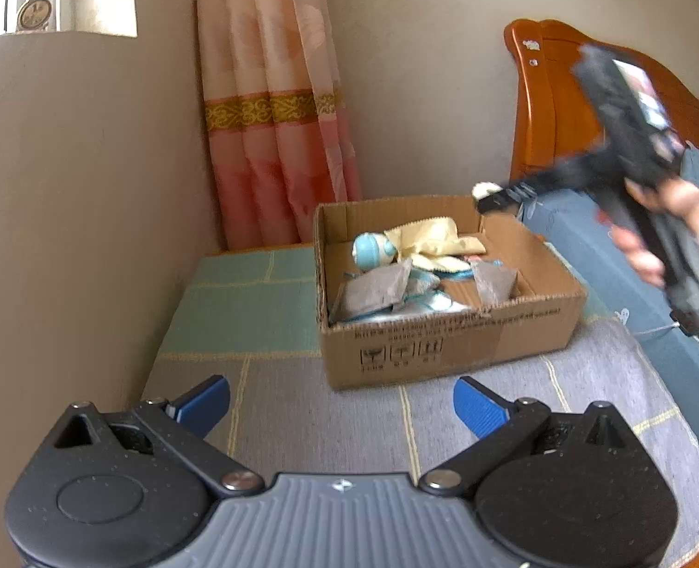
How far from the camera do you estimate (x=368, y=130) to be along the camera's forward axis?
1.04 metres

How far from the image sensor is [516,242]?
40.2 cm

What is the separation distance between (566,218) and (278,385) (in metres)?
0.92

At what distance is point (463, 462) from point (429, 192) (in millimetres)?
1222

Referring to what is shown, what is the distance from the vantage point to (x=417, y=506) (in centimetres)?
5.1

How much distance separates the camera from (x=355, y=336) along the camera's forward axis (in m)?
0.26

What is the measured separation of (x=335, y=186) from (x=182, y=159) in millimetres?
351

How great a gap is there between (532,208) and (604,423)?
3.577 ft

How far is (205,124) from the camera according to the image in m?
0.64

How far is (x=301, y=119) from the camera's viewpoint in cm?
65.0

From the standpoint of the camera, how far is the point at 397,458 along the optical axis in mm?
240

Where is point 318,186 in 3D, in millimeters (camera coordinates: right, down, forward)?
(-68, -218, 745)

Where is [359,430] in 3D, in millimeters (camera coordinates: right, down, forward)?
(9, 119, 262)

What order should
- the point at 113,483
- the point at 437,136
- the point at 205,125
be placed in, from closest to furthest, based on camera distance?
the point at 113,483 → the point at 205,125 → the point at 437,136

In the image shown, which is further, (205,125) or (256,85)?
(205,125)

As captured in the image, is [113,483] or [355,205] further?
[355,205]

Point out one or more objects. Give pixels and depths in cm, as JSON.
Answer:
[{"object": "cardboard box", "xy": [448, 338], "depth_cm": 27.1}, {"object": "pink curtain", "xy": [272, 139], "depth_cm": 65.4}, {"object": "orange wooden headboard", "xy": [559, 98], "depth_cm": 87.6}, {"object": "pale yellow cloth", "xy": [431, 239], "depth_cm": 42.4}]

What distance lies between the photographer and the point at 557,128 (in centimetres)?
91.3
